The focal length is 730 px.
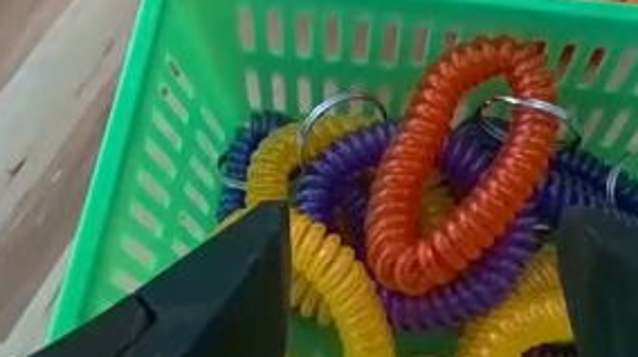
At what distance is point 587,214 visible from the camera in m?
0.097

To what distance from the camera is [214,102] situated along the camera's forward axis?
0.635 feet

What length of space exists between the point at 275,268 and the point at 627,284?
0.042 metres

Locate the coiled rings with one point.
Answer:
[452,165]

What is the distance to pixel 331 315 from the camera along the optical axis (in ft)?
0.539

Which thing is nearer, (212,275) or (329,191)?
(212,275)

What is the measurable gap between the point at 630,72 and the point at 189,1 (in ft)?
0.348

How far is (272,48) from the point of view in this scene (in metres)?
0.180

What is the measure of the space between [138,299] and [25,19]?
174 mm

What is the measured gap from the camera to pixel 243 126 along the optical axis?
197 millimetres

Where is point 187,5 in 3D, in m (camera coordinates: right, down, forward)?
(-0.030, -0.040, 0.167)

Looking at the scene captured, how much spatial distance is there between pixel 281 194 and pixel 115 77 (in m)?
0.075

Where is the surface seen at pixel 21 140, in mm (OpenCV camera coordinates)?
(-83, -11, 208)

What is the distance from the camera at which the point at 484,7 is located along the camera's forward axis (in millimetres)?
159

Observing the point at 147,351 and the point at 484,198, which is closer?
the point at 147,351

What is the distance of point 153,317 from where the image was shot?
7.3cm

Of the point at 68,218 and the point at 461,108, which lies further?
the point at 68,218

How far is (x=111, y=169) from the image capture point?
0.475ft
